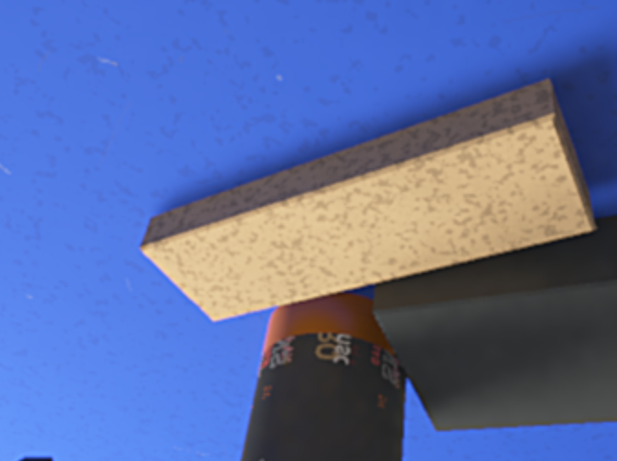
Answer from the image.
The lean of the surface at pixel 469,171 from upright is 90°.
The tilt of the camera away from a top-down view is 47°.
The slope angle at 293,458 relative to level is 90°.
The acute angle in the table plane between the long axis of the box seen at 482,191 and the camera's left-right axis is 30°.
